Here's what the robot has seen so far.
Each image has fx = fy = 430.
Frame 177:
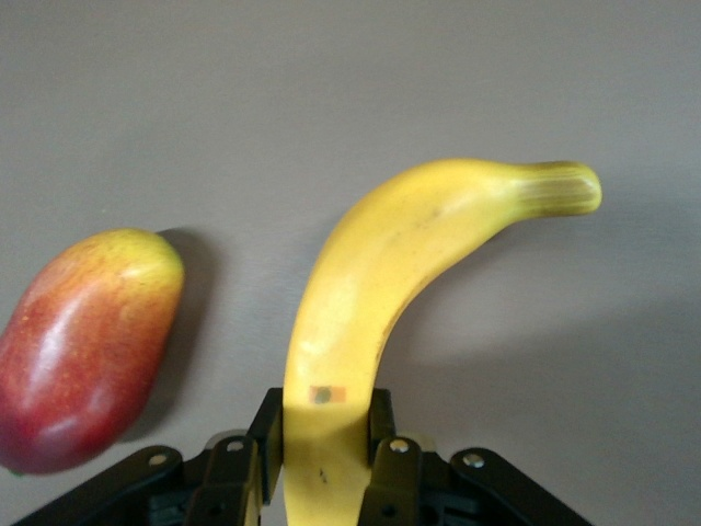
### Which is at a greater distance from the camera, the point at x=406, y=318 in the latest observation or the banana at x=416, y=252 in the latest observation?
The point at x=406, y=318 in the latest observation, it's more distant.

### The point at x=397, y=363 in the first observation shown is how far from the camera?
Roughly 19.4 cm.

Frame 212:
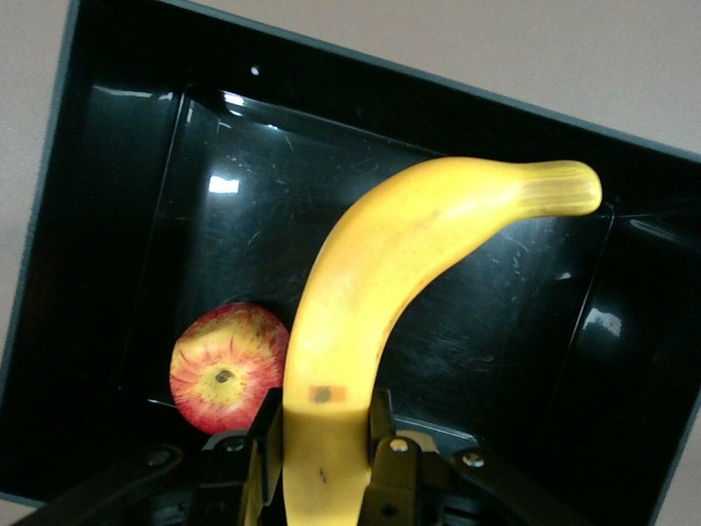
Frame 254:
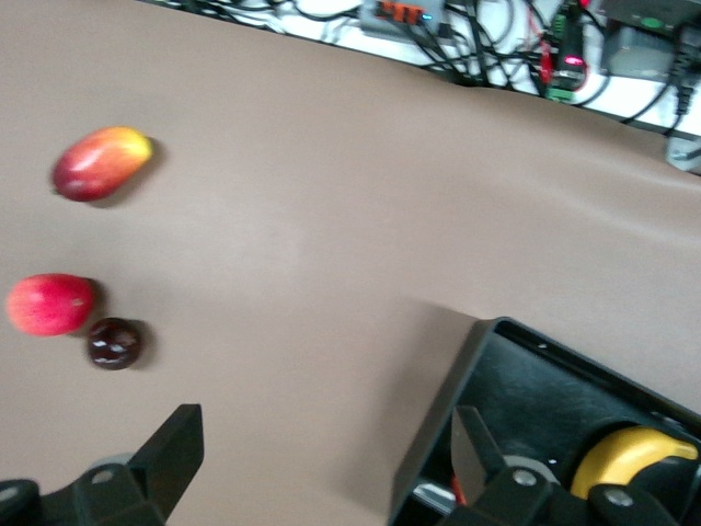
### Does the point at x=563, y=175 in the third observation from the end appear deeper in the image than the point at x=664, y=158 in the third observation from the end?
No

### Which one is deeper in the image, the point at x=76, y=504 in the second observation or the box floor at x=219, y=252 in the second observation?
The box floor at x=219, y=252 in the second observation is further.

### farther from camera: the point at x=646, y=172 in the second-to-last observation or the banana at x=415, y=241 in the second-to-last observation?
The point at x=646, y=172 in the second-to-last observation, I'd say.

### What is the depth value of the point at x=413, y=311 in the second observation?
Looks like 29.4 cm.

